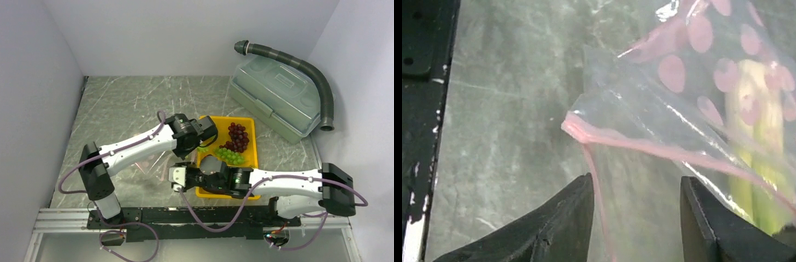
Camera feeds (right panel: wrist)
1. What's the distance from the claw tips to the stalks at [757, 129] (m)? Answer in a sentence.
The stalks at [757, 129] is located 0.302 metres from the end effector's fingertips.
